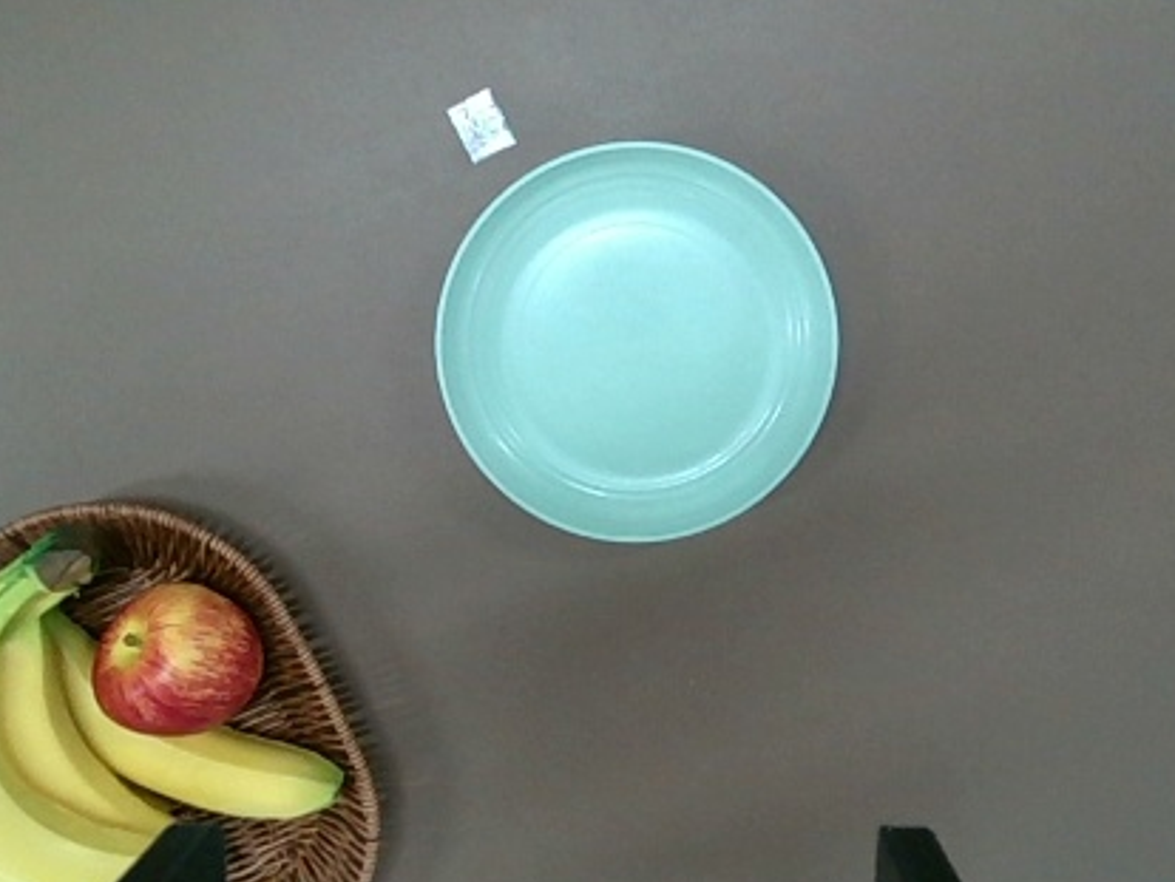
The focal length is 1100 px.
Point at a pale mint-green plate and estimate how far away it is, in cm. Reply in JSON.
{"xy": [637, 338], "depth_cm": 55.9}
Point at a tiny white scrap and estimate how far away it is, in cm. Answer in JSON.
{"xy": [483, 123], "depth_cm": 54.5}
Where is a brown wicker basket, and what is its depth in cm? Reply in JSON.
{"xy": [319, 835], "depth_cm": 60.0}
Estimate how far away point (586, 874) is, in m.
0.616
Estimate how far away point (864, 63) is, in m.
0.540
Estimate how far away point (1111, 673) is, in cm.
59.5
